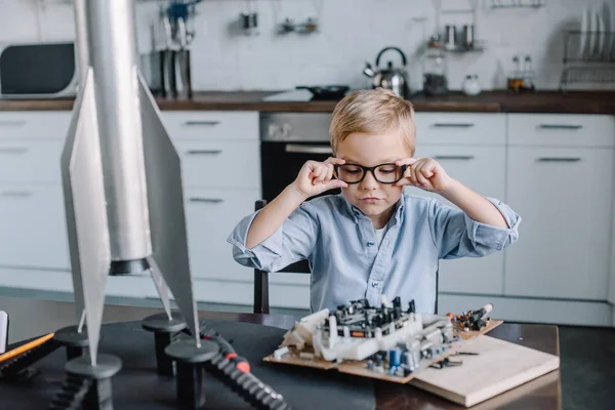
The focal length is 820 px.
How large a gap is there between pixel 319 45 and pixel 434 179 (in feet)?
9.64

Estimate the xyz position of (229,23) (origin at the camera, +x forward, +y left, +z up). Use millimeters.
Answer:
(4410, 422, 979)

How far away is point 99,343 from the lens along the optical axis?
1222 mm

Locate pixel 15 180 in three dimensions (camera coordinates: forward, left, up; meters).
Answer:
(4.21, 1.50, 0.12)

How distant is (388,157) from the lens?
1.59 meters

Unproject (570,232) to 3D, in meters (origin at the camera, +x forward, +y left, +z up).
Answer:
(3.56, -1.14, -0.12)

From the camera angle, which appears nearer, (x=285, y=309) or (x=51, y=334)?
(x=51, y=334)

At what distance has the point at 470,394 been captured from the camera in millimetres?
1026

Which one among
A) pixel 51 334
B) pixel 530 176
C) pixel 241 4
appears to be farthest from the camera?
pixel 241 4

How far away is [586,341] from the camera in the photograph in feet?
11.4

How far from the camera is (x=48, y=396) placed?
1059 millimetres

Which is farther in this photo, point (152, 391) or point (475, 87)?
point (475, 87)

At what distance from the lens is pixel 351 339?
3.64 ft

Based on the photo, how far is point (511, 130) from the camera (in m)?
3.50

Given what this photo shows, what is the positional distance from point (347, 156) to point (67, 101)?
2.71 metres

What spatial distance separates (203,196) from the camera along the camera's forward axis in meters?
3.92

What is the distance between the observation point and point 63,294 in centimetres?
429

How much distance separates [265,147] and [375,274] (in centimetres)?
215

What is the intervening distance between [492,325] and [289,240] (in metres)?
0.53

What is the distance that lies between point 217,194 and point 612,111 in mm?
1789

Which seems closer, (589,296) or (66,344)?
(66,344)

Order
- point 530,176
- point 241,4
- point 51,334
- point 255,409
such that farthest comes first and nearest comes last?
point 241,4 → point 530,176 → point 51,334 → point 255,409

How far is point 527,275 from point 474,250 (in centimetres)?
211
